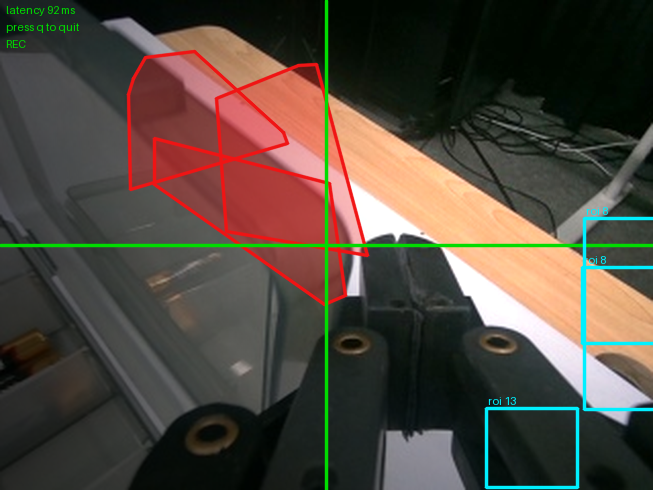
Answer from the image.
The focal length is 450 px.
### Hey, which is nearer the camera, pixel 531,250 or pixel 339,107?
It looks like pixel 531,250 is nearer.

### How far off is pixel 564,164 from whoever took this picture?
Depth: 157.5 cm.

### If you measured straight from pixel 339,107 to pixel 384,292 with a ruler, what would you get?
They're about 38.4 cm apart.

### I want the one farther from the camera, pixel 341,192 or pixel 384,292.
My answer is pixel 341,192.

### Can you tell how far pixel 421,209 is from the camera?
I'd say 34.4 cm.

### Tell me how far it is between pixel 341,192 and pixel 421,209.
I get 6.9 cm.

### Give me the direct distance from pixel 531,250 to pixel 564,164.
roughly 147.9 cm

